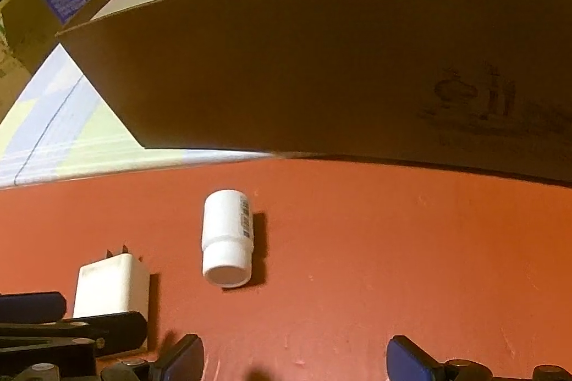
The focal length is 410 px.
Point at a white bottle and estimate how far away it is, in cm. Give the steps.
Pixel: (227, 230)
Opposite edges: (227, 189), (227, 287)
Span in pixels = 287 − 189 = 98 px
Real span ≈ 5.2 cm
Depth = focal length × real span ÷ span in pixels = 410 × 5.2 ÷ 98 = 21.8 cm
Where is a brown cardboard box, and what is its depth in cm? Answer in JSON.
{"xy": [511, 71], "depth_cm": 14.3}
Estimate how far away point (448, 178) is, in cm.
21.4
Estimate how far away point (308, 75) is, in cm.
18.6
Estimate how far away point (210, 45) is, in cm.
18.4
